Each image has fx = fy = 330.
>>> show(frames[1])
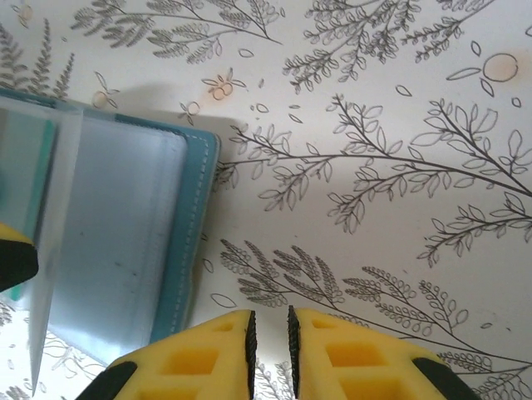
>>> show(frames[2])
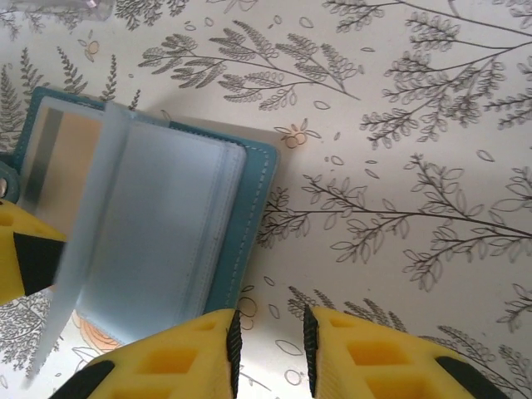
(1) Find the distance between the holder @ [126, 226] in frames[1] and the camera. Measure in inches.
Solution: Around 5.0 in
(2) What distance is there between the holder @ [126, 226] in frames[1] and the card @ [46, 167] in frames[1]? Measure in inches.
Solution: Around 2.1 in
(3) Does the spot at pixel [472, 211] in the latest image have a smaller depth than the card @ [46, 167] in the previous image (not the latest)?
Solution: Yes
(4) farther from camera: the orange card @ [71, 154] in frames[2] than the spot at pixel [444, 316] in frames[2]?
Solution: Yes
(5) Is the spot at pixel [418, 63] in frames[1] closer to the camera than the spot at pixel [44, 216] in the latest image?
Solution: Yes
